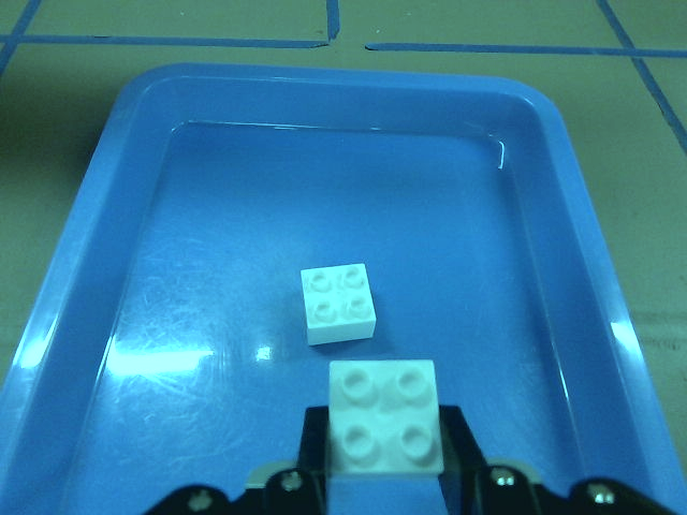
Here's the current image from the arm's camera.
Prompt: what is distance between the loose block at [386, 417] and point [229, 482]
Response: 9.8 cm

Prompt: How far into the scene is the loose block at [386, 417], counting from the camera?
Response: 14.5 cm

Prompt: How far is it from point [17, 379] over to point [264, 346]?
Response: 10.1 cm

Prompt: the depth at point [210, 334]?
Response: 24.4 cm

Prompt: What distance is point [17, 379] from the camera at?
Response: 19.6 cm

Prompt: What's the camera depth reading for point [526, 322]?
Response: 25.6 cm

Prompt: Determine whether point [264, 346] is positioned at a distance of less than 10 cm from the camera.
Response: No

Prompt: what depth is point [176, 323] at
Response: 24.6 cm

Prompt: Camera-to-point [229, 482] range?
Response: 20.7 cm

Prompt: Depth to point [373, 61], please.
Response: 37.6 cm

